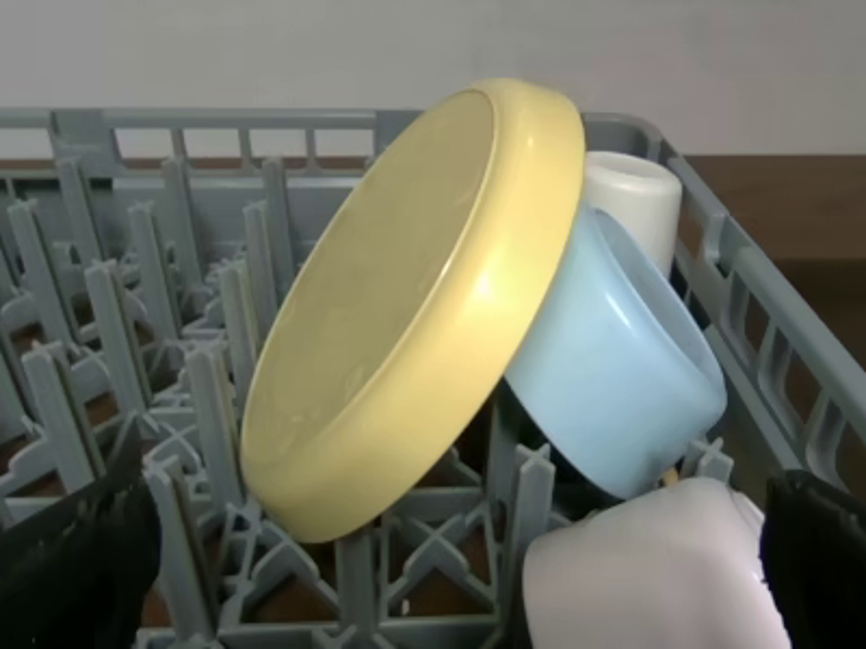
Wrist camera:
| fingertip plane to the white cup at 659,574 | 3.8 cm |
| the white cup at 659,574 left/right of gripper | right |
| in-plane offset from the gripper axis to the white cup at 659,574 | right: 4.5 cm; down: 5.8 cm |
